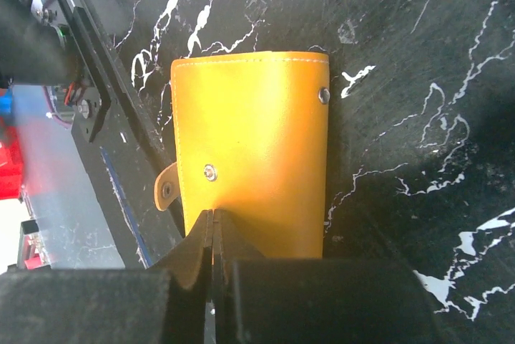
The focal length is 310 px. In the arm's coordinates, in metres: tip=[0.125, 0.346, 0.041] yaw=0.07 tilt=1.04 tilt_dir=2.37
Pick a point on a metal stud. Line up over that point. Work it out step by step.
Metal stud: at (210, 175)
Where the gripper would land: (258, 203)
Gap right in the picture ~ -0.003 m
Gap up in the picture ~ 0.019 m
Picture right, in the arm's axes = (cos(yaw), sin(yaw)) = (cos(0.07), sin(0.07)) = (0.998, 0.070)
Picture up, in the arm's axes = (-sin(yaw), cos(yaw)) = (-0.070, 0.998)
Move = gap right * picture right + gap up * picture up = -0.003 * (0.998, 0.070) + 0.019 * (-0.070, 0.998) = (-0.004, 0.019) m
Target = tip + move = (0.125, 0.346) + (-0.004, 0.019) = (0.121, 0.365) m
Distance to move = sqrt((-0.004)**2 + 0.019**2) = 0.019 m
Lined up already (within 0.02 m)? 0.019 < 0.02, so yes
